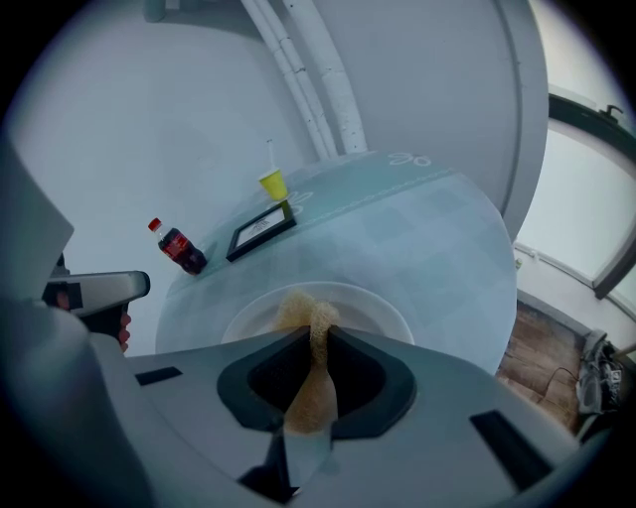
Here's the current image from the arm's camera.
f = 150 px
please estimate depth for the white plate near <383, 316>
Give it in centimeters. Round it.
10
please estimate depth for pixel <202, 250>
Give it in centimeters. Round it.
40
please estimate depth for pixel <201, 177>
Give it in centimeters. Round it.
55
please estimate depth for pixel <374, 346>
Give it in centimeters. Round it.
7
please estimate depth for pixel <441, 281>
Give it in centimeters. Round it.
11
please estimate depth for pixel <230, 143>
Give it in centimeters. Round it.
57
